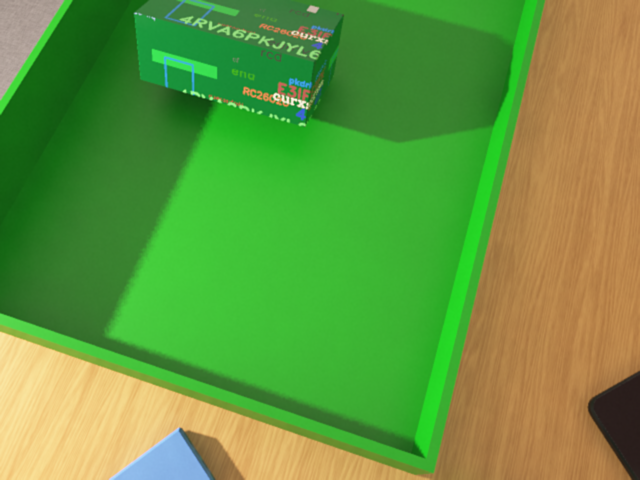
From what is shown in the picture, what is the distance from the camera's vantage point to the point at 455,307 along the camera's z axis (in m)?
0.454

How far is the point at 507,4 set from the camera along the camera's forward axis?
61.9cm

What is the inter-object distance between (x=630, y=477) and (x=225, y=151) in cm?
42.4

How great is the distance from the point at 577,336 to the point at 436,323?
117 millimetres

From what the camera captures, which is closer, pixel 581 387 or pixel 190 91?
pixel 581 387

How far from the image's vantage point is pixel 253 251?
51.1 centimetres

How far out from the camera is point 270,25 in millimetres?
504

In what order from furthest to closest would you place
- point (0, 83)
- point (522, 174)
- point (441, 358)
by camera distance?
point (0, 83)
point (522, 174)
point (441, 358)

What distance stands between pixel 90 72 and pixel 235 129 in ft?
0.516

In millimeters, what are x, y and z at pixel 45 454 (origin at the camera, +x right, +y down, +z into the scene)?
(-207, 162, 449)

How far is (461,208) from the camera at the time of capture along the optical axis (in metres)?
0.529

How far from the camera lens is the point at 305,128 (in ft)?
1.832

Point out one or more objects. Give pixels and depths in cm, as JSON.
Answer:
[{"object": "box", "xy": [241, 52], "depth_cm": 48.5}]

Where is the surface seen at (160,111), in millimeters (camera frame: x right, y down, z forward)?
(-151, -121, 563)

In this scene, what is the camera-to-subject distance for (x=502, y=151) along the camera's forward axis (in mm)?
469

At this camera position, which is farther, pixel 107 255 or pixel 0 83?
pixel 0 83

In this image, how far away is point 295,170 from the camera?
1.776 ft

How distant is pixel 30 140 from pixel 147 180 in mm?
105
